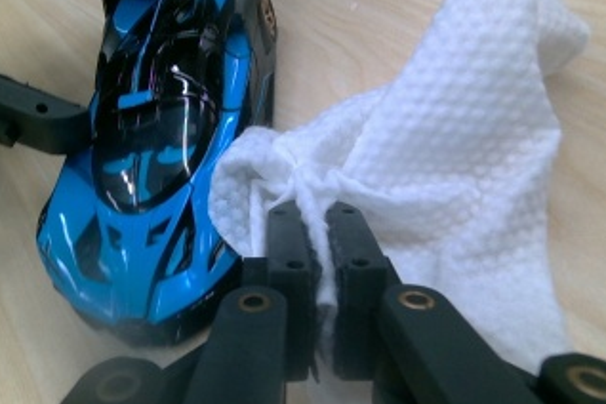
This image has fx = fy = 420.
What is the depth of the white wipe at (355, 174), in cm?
9.3
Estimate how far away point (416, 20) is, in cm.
15.0
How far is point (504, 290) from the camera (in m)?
0.08
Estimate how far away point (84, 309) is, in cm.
11.5
